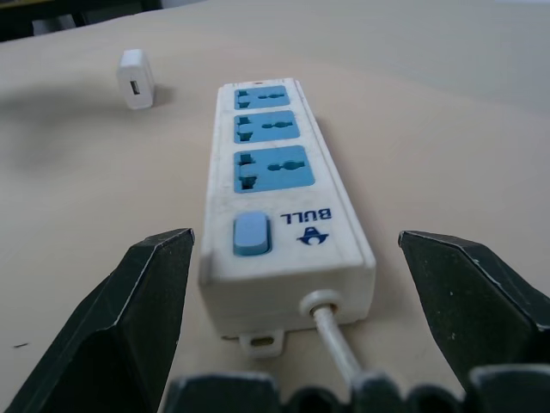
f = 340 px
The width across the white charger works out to twenty-eight millimetres.
